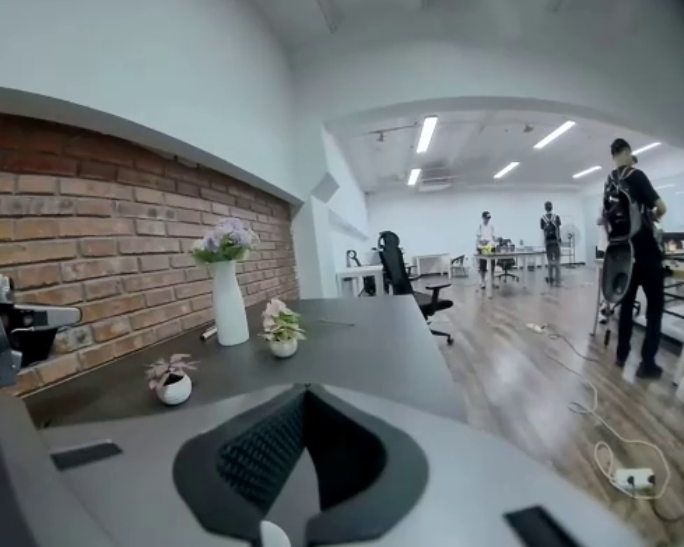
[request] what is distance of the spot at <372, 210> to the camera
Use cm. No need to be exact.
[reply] 587
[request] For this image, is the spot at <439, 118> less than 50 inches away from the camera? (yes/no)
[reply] No
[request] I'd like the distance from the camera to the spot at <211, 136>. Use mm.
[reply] 651
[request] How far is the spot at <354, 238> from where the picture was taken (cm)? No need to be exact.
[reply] 468
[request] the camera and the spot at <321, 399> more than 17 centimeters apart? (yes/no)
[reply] No
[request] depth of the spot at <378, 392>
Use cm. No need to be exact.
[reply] 30
